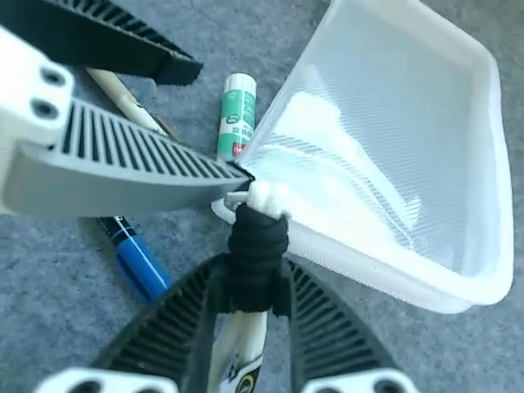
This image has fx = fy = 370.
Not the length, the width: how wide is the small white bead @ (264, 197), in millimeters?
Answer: Approx. 12 millimeters.
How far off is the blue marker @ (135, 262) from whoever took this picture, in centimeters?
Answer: Approx. 16.9 centimeters.
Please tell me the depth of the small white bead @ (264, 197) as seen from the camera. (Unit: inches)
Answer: Approx. 4.2 inches.
